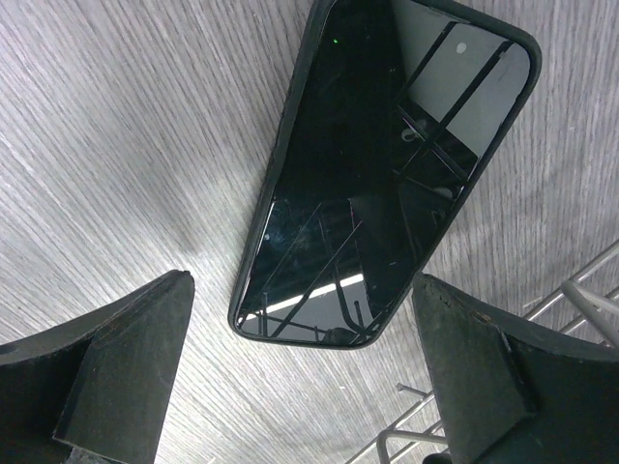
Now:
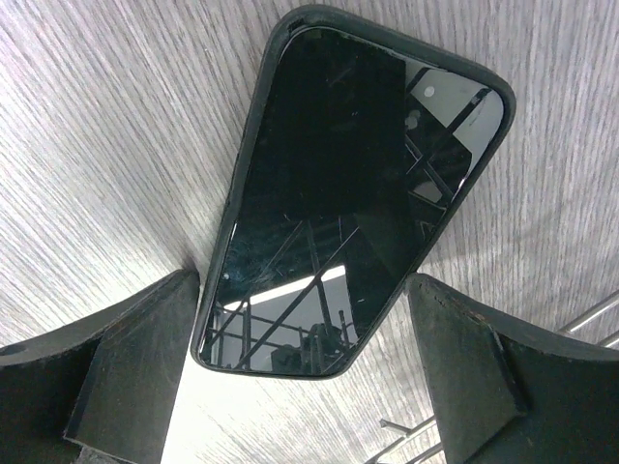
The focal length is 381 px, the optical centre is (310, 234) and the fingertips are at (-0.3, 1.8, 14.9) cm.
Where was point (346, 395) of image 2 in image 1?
[373, 369]
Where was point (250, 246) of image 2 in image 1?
[290, 206]
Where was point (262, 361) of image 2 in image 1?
[290, 333]
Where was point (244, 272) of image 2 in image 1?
[283, 232]
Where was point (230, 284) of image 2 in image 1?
[270, 245]
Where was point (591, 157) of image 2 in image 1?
[611, 116]
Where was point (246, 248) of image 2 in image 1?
[286, 208]
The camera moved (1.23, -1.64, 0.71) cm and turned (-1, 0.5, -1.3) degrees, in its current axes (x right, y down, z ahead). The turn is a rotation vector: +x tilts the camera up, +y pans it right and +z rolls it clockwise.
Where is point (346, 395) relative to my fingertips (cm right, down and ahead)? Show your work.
Same point in image 1: (373, 369)
Lens distortion: small
Without the rotation = (373, 369) rotated by (1, -0.5, 1.3) degrees = (366, 363)
Parallax in y = 363 − 395 = -32 px
Pixels from centre = 363 − 234 = 129 px
Depth = (focal length × move down − pixels from centre × move ahead) ÷ parallax = (381 × (-1.64) − 129 × 0.71) ÷ (-32) = (-624.84 − 91.59) ÷ (-32) = -716.43 ÷ (-32) = 22.4 cm
Right of the camera = (x − centre x) × depth ÷ focal length = (346 − 310) × 22.4 ÷ 381 = 2.1 cm
Down from the camera = (y − centre y) × depth ÷ focal length = (395 − 234) × 22.4 ÷ 381 = 9.5 cm
Offset = (right, down, depth) − fingertips = (2.1, 9.5, 22.4) − (-0.3, 1.8, 14.9) = (2.4, 7.7, 7.5) cm
Would closing now pinch that exact spot? no
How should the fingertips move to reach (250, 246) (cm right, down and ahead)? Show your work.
Same point in image 1: (290, 206)
Lens distortion: small
Without the rotation = (290, 206) rotated by (1, -0.5, 1.3) degrees = (287, 199)
Parallax in y = 199 − 246 = -47 px
Pixels from centre = 199 − 234 = -35 px
Depth = (focal length × move down − pixels from centre × move ahead) ÷ parallax = (381 × (-1.64) − (-35) × 0.71) ÷ (-47) = (-624.84 − (-24.85)) ÷ (-47) = -599.99 ÷ (-47) = 12.8 cm
Right of the camera = (x − centre x) × depth ÷ focal length = (250 − 310) × 12.8 ÷ 381 = -2.0 cm
Down from the camera = (y − centre y) × depth ÷ focal length = (246 − 234) × 12.8 ÷ 381 = 0.4 cm
Offset = (right, down, depth) − fingertips = (-2.0, 0.4, 12.8) − (-0.3, 1.8, 14.9) = (-1.7, -1.4, -2.1) cm
Would closing now pinch that exact spot? no
